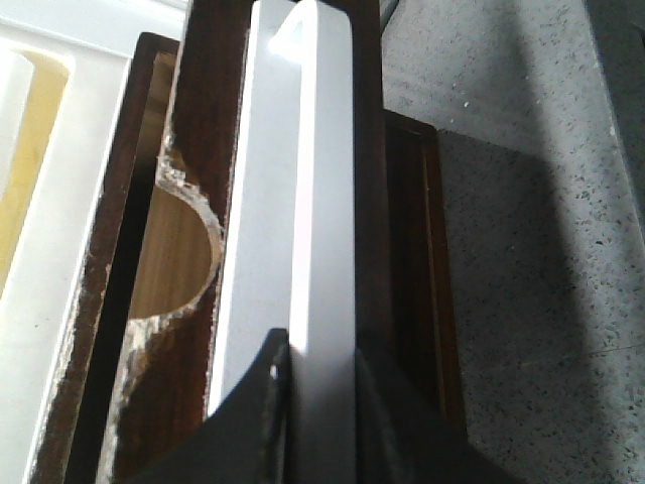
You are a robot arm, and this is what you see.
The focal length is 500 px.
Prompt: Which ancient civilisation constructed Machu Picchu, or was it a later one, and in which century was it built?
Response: Machu Picchu was built by the Inca civilisation in the fifteenth century.

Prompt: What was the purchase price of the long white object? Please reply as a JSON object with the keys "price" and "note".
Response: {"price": null, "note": "The price cannot be determined from the photo."}

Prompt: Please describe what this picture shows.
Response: A close, tilted view shows a long white object against worn dark-brown wooden panels, beside a grey speckled surface, with pale items at the left edge.

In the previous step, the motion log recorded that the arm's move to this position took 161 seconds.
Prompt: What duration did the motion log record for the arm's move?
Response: 161 seconds.

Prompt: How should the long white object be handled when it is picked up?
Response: Gently, with light, even pressure.

Prompt: Between the half-round cutout at (186, 252) and pixel (121, 432), what's the distance?
Response: 44 millimeters

